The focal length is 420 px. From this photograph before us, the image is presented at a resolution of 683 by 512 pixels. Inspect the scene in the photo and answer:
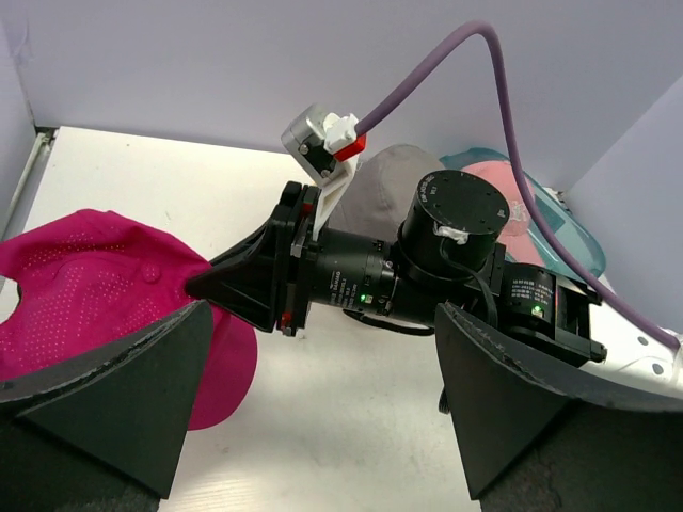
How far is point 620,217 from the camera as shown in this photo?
0.962 meters

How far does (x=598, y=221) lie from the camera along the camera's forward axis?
3.341ft

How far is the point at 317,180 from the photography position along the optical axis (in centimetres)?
25.7

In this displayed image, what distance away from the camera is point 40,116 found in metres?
0.718

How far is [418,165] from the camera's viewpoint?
0.559 metres

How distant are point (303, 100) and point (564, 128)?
58.4 cm

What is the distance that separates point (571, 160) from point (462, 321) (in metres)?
1.067

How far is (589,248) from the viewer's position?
0.844 metres

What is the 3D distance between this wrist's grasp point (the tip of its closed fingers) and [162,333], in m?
0.058

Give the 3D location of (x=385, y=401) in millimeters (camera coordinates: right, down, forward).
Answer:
(67, 204, 606)

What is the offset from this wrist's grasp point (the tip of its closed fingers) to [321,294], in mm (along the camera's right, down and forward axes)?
(-7, 7, 145)

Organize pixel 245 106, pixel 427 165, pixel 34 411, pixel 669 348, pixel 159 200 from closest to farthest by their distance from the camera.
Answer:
pixel 34 411 → pixel 669 348 → pixel 427 165 → pixel 159 200 → pixel 245 106

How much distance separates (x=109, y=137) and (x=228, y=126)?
8.33 inches

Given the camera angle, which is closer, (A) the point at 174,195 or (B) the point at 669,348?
(B) the point at 669,348

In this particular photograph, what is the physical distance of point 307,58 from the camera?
2.311ft

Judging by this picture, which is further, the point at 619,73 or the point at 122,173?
the point at 619,73

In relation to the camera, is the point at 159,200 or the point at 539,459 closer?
the point at 539,459

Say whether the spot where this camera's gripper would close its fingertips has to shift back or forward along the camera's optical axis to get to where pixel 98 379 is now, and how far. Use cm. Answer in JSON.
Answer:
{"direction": "back", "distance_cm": 7.0}

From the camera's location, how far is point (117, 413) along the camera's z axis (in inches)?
3.39

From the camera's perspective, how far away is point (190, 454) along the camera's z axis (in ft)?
1.627

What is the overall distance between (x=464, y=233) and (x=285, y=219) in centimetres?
11.1

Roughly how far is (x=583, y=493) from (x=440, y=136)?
0.895 metres

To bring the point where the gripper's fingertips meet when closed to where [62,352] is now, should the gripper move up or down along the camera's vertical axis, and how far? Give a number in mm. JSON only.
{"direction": "down", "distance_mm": 42}

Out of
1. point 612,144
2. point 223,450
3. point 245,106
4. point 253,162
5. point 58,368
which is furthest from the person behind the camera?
point 612,144

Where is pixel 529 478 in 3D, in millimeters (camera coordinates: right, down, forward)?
(35, 40, 76)

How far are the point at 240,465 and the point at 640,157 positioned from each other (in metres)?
1.015

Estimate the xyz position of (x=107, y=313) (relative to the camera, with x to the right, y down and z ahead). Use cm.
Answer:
(-16.5, 3.7, 29.7)
